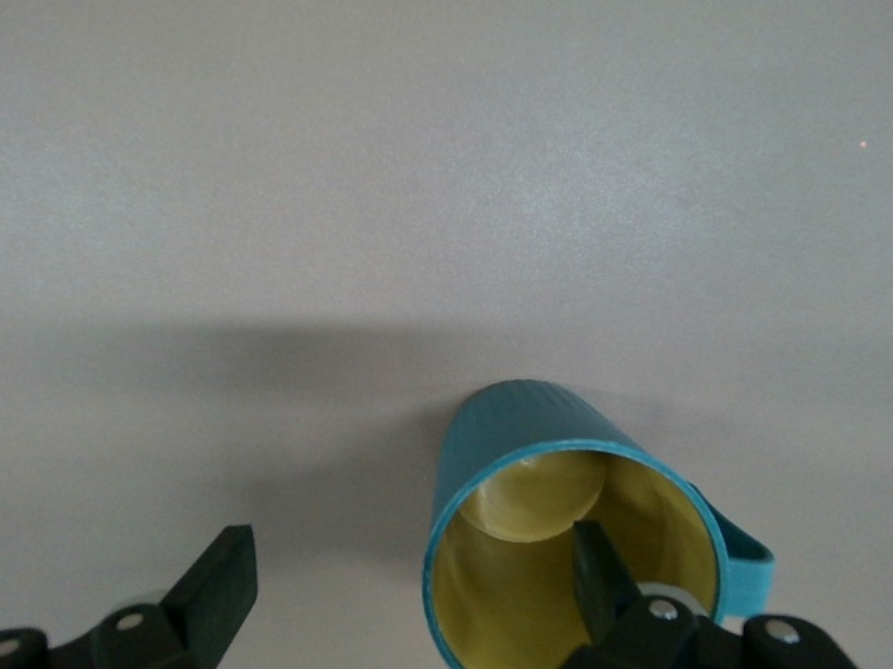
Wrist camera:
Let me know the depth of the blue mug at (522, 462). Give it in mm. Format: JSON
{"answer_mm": 228}

